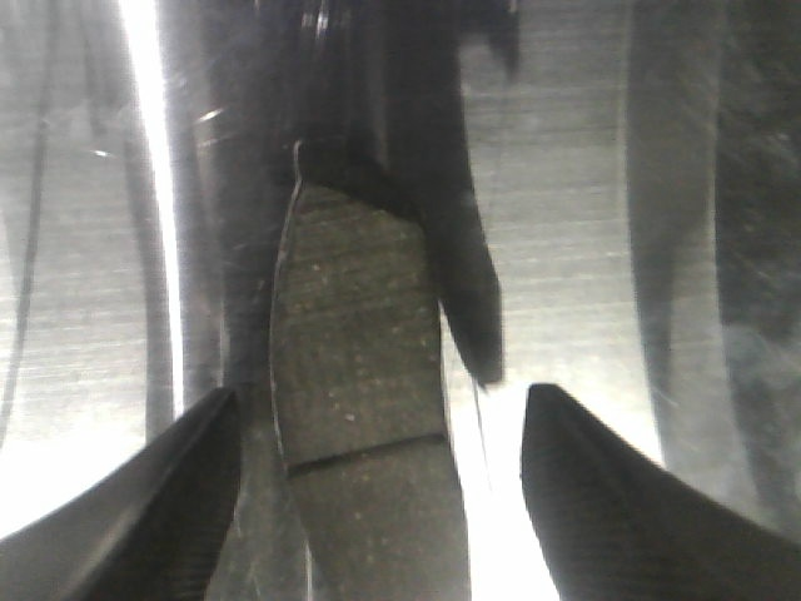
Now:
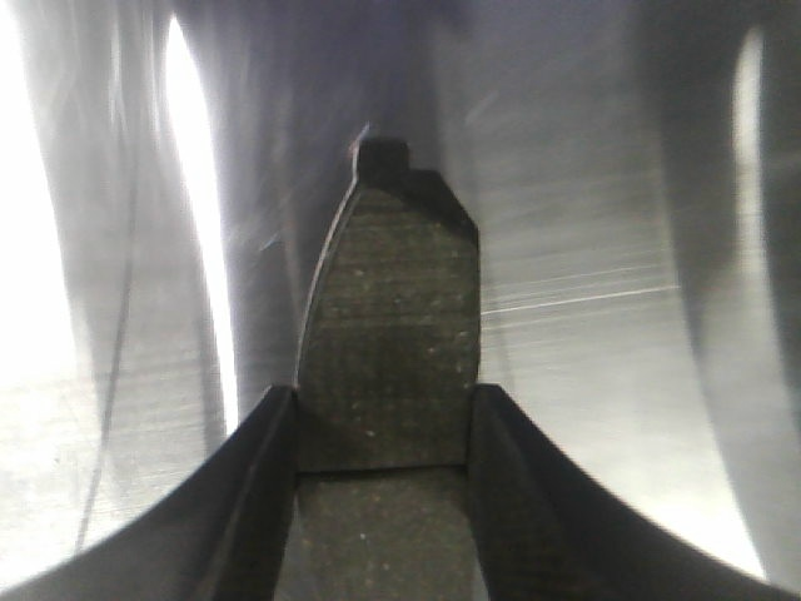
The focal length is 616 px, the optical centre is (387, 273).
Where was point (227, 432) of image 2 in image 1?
[129, 399]
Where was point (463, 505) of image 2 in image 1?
moved
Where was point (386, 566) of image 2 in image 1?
moved
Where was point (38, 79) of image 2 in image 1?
out of view
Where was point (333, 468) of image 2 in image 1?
moved
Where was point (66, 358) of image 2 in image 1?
out of view
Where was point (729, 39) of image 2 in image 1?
out of view
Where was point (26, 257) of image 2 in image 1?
out of view
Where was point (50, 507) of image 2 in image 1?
out of view
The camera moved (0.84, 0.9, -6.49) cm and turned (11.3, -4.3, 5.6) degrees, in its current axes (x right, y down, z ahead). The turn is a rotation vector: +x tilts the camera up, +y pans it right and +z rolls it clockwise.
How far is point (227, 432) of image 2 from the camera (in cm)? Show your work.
Match in image 1: (129, 399)
Lens distortion: small
With the camera's turn undone = (129, 399) rotated by (-11.3, 4.3, -5.6) degrees = (187, 551)
Disparity in y = 551 - 432 = 119 px
Pixels from centre = 551 - 273 = 278 px
Depth = (focal length * move down - pixels from centre * move ahead) / disparity = (616 * 0.9 - 278 * (-6.49)) / 119 = (554.4 - (-1804.22)) / 119 = 2358.62 / 119 = 19.8 cm
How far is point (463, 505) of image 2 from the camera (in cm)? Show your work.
Match in image 1: it moved, so can't triangulate
Depth by eye ~ 11.6 cm
